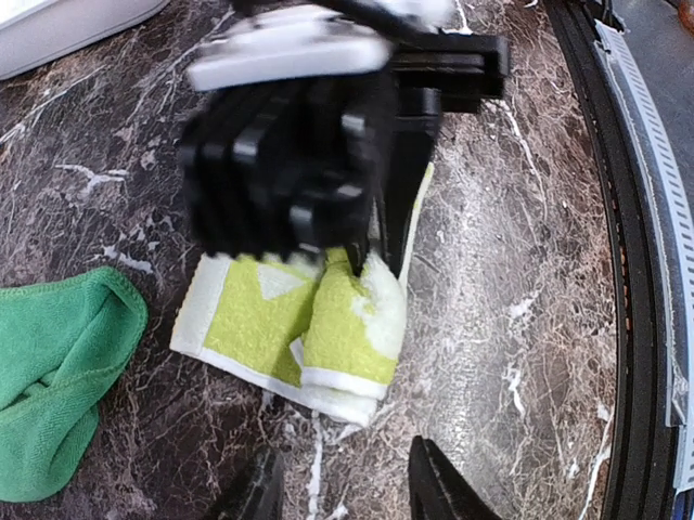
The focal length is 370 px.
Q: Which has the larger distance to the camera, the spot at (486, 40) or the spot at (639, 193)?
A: The spot at (639, 193)
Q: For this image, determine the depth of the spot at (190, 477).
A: Approx. 16.0 cm
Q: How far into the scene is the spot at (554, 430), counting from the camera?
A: Approx. 17.8 cm
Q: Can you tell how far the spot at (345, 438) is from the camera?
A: Approx. 17.4 cm
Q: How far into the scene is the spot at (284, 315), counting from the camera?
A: Approx. 17.2 cm
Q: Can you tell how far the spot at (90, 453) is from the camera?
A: Approx. 15.7 cm
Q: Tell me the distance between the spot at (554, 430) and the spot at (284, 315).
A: Approx. 17.0 cm
